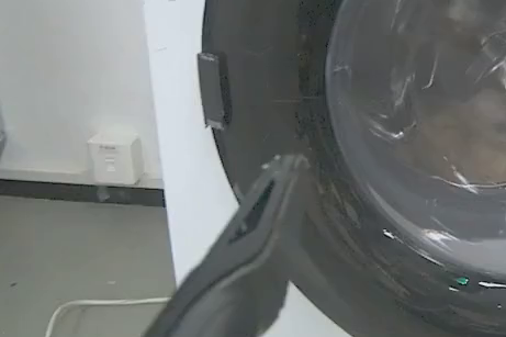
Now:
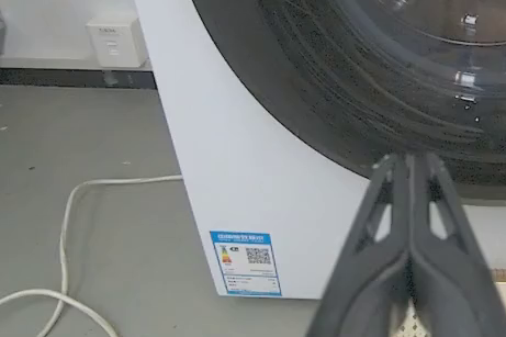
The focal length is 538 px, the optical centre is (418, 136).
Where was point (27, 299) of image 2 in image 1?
out of view
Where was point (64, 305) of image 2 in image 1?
out of view
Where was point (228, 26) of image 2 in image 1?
[245, 169]
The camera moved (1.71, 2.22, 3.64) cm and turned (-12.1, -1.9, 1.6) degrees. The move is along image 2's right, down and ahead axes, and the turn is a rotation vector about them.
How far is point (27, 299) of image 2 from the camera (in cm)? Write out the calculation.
Match in image 1: out of view, so can't triangulate
Depth: about 69.8 cm
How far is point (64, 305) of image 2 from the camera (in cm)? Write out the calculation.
Match in image 1: out of view, so can't triangulate
Depth: about 69.0 cm
